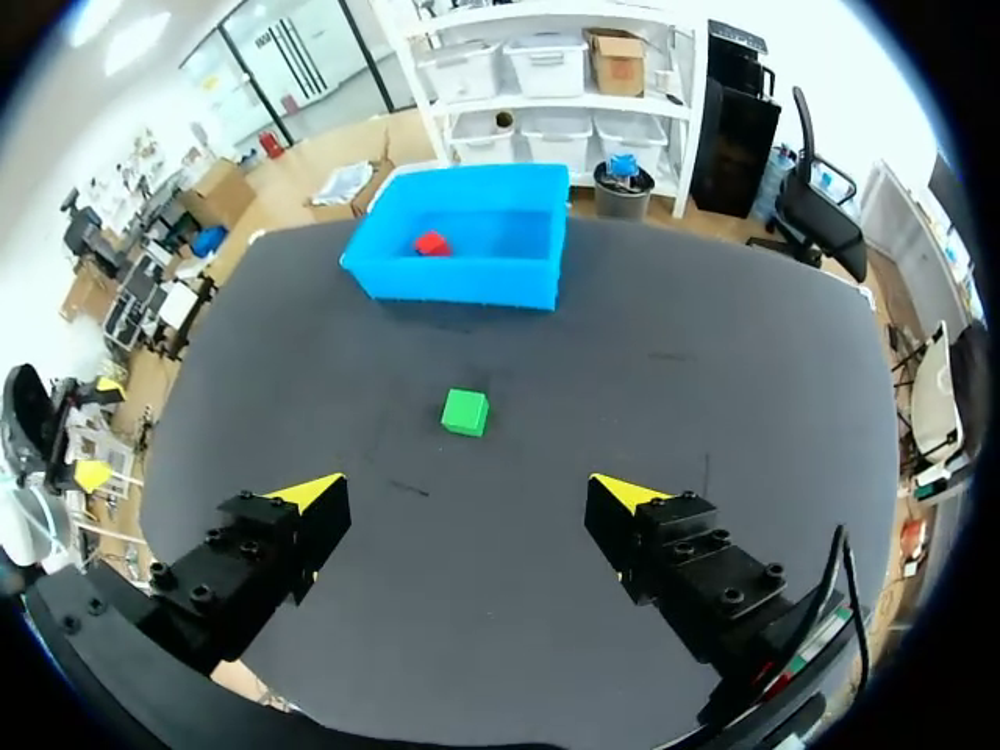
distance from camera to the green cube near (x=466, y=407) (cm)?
I'd say 25.8 centimetres.
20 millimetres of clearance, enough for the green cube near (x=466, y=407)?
No
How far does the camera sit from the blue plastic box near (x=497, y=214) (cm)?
About 38.7 centimetres from the camera.
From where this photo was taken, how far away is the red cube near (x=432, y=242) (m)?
It's 0.347 metres away.
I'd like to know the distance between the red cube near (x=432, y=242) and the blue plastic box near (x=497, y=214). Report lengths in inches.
Approximately 4.0 inches.
